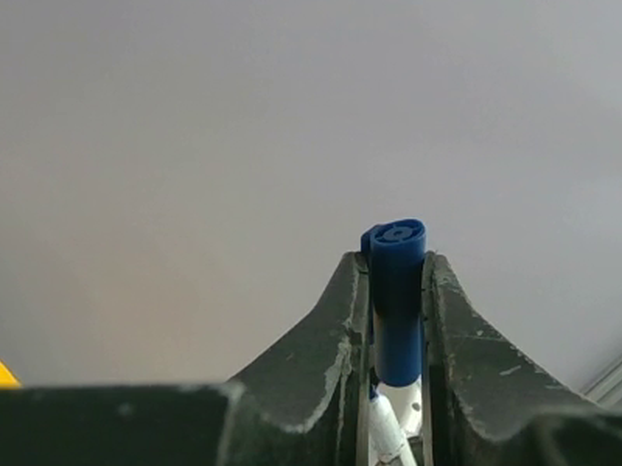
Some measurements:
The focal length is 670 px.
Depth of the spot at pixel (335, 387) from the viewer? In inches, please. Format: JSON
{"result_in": 3.2}
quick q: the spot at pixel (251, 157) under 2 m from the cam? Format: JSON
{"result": true}
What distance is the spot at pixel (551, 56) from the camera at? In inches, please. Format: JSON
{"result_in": 32.3}
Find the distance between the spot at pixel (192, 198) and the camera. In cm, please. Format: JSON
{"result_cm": 87.6}
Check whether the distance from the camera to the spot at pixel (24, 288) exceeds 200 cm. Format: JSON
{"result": false}
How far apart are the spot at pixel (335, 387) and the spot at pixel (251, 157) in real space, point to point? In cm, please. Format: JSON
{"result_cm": 79.5}
